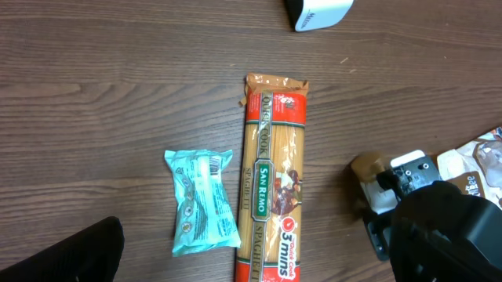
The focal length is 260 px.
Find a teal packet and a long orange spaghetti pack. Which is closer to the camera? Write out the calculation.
Teal packet: at (206, 227), depth ≈ 30.6 cm
Long orange spaghetti pack: at (276, 93), depth ≈ 35.5 cm
Depths: 30.6 < 35.5
Closer to the camera: teal packet
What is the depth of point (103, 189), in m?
0.311
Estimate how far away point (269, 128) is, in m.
0.346
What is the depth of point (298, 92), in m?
0.364
